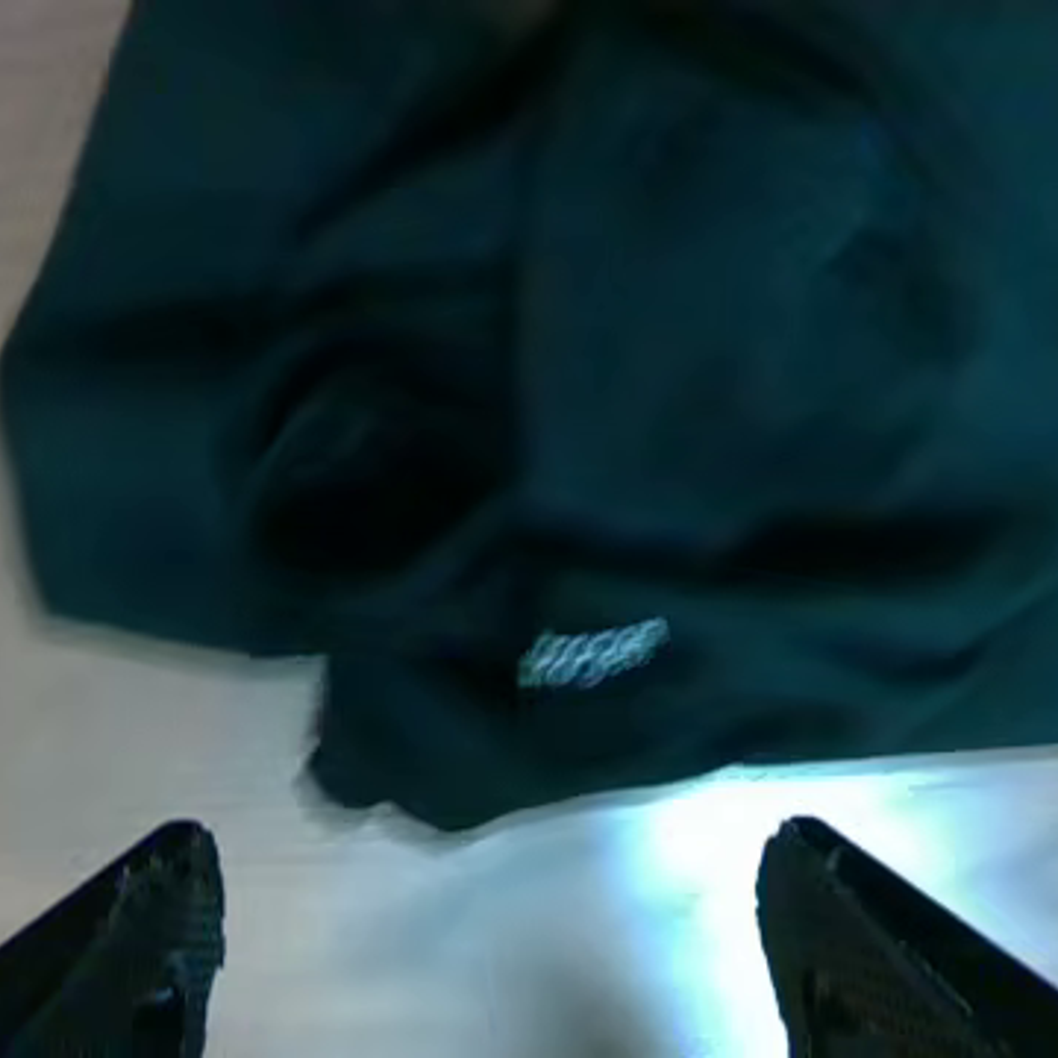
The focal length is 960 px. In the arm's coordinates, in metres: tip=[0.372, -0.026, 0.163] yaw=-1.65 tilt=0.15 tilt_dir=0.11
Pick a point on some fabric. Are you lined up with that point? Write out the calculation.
Fabric: pixel (827, 336)
Spot straight below the gripper: (505, 488)
Error right in the image ≈ 0.077 m
Error up in the image ≈ 0.037 m
Image right, in the arm's axes = (cos(yaw), sin(yaw)) = (cos(-1.65), sin(-1.65)) = (-0.079, -0.997)
Image up, in the arm's axes = (-sin(yaw), cos(yaw)) = (0.997, -0.079)
Move = error right · image right + error up · image up = 0.077 · (-0.079, -0.997) + 0.037 · (0.997, -0.079) = (0.031, -0.080) m
Target = tip + move = (0.372, -0.026) + (0.031, -0.080) = (0.403, -0.106) m
Distance to move = √(0.031² + (-0.080)²) = 0.086 m
Lined up (within 0.02 m)? 0.086 ≥ 0.02, so no
